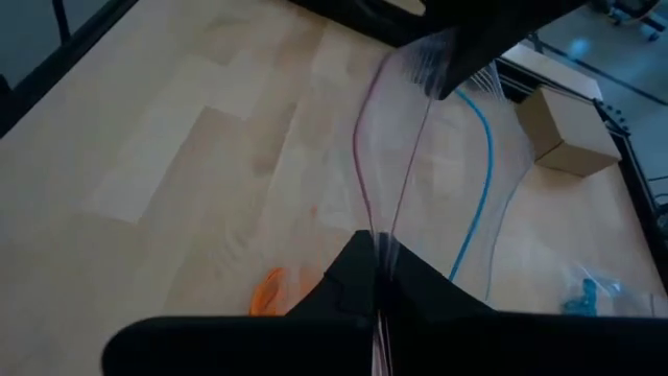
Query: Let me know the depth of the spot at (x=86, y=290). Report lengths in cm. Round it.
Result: About 23 centimetres from the camera.
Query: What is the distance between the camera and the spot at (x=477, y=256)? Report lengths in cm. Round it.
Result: About 36 centimetres from the camera.
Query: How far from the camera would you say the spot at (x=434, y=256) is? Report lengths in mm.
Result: It's 338 millimetres away.
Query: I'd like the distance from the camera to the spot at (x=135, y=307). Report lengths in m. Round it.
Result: Looks like 0.23 metres.
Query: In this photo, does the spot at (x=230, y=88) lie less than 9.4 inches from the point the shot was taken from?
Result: No
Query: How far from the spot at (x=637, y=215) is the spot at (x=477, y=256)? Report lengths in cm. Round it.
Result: Straight line: 33 centimetres.
